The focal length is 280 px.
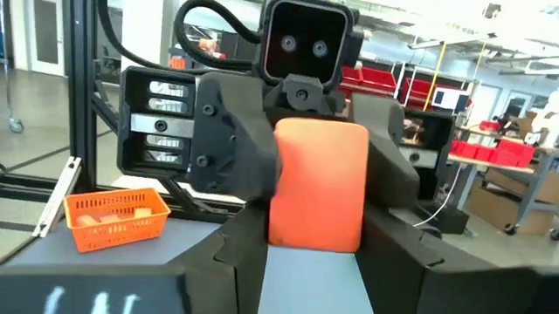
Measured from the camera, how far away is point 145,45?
3678 mm

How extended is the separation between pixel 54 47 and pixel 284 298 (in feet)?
19.028

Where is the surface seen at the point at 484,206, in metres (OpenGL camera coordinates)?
(2.225, -0.528, -3.048)

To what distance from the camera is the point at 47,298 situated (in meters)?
0.036

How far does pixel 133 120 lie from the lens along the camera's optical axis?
0.149 metres

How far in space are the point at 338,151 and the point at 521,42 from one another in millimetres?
5344

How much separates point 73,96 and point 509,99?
5.225 meters

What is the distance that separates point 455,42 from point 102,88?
475.4cm

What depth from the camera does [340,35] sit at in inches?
6.75

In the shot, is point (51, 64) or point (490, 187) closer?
point (490, 187)

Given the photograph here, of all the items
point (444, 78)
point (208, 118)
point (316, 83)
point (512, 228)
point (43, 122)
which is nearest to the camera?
point (208, 118)

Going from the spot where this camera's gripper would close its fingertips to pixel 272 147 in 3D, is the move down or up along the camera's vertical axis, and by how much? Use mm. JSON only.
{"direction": "up", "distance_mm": 21}

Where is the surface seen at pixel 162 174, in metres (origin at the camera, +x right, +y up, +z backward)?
(-0.067, -0.009, -0.161)

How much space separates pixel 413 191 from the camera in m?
0.085

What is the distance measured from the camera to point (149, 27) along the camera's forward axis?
3.612m

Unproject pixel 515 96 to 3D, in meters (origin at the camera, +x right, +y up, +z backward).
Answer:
(3.432, 0.897, -4.069)

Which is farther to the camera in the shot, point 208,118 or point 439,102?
point 439,102

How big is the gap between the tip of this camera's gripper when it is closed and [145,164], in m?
0.102

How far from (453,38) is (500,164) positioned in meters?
2.463

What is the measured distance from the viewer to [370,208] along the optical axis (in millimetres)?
92

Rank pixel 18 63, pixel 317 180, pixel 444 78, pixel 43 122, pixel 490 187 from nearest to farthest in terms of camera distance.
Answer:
pixel 317 180 < pixel 490 187 < pixel 43 122 < pixel 444 78 < pixel 18 63

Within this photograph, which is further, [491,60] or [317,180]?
[491,60]

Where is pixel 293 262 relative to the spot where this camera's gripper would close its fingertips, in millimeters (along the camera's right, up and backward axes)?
(13, -174, -411)

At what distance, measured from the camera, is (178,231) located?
1.782 ft

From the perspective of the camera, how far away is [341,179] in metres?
0.087

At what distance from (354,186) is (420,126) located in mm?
114

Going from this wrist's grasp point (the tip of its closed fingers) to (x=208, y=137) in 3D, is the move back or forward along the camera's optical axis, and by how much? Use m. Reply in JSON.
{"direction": "forward", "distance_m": 0.033}
